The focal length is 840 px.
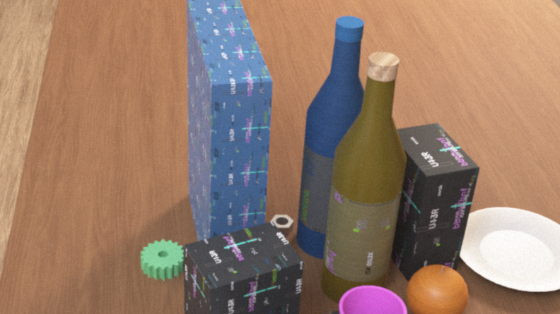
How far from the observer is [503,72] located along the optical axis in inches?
57.81

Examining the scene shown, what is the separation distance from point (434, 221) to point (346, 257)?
11.6 cm

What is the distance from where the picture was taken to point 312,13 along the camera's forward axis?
163.1 cm

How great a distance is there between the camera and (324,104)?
93.3 centimetres

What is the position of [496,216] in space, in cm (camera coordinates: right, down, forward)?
(28.4, 7.8, 110.7)

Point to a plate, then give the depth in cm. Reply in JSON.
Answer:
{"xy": [521, 250], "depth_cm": 106.4}

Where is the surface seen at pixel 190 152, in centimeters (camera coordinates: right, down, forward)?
(-11.2, -0.6, 105.9)

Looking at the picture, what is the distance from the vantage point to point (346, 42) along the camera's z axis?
896 millimetres

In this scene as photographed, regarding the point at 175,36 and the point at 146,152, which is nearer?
the point at 146,152

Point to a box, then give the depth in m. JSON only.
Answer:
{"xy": [432, 200], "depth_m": 0.947}

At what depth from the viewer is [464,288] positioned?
93.1 cm

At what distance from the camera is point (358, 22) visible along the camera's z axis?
898mm

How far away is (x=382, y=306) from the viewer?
86.9cm

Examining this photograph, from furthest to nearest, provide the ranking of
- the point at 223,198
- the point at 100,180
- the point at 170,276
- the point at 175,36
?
the point at 175,36 → the point at 100,180 → the point at 170,276 → the point at 223,198

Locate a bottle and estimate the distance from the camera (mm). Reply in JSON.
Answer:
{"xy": [365, 189], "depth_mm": 874}

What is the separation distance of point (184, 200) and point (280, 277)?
1.234 ft

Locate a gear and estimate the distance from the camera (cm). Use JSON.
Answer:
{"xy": [162, 260], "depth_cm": 99.2}

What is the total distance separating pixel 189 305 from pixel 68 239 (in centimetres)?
29.3

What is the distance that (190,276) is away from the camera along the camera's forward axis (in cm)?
78.2

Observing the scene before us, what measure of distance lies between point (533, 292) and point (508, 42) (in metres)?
0.685

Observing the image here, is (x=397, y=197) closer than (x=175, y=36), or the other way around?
(x=397, y=197)
